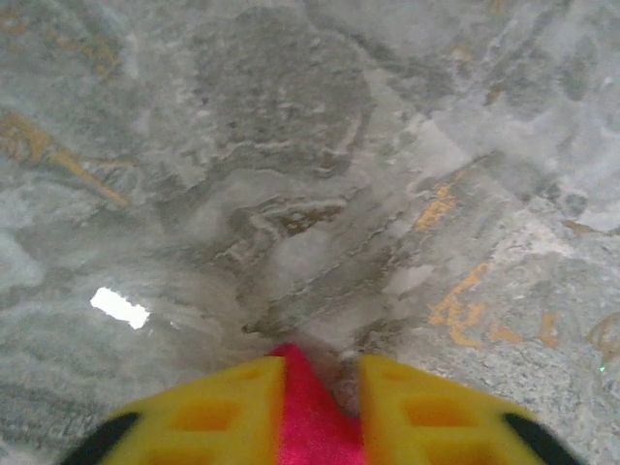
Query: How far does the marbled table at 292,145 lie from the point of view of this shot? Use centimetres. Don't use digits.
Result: Seven centimetres
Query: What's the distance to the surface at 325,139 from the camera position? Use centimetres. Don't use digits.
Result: Seven centimetres
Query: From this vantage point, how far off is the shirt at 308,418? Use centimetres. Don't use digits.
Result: Nine centimetres
